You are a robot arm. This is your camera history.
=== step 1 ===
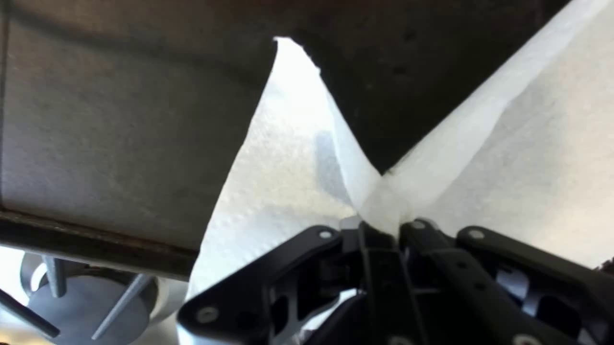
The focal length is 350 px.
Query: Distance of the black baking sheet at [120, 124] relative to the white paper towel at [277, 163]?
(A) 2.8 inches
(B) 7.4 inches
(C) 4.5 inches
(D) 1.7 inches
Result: A
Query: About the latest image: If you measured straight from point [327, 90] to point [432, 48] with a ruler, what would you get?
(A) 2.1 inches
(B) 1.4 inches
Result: A
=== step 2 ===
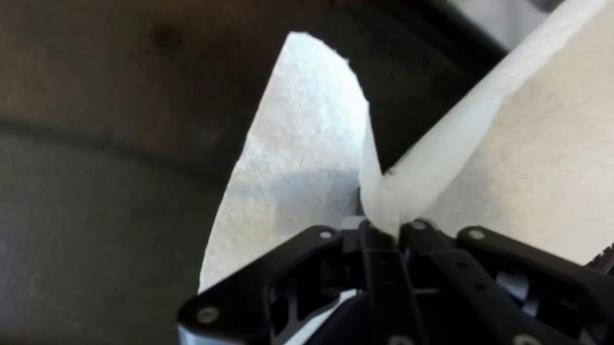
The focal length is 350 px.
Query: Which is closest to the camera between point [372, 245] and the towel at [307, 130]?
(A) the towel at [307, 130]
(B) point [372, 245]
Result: B
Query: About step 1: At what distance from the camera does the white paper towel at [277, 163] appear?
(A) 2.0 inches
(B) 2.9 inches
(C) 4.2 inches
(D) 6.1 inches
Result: D
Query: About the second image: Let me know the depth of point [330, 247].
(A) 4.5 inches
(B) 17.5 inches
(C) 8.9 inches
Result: A
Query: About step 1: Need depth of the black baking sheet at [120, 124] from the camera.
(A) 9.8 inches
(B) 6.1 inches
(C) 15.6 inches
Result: B
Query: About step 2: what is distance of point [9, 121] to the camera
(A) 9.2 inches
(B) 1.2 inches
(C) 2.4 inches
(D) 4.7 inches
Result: D
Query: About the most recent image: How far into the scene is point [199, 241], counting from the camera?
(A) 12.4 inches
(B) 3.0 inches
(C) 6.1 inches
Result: C
